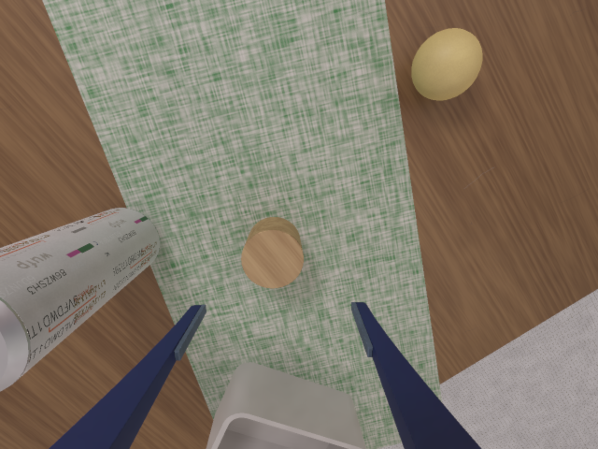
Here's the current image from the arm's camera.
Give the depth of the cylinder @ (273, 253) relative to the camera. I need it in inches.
8
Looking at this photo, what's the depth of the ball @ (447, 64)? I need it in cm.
18
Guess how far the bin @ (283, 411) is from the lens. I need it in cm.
24
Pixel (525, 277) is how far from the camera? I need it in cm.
27
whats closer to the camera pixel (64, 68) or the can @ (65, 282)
can @ (65, 282)
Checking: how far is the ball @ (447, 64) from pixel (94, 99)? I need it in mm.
240
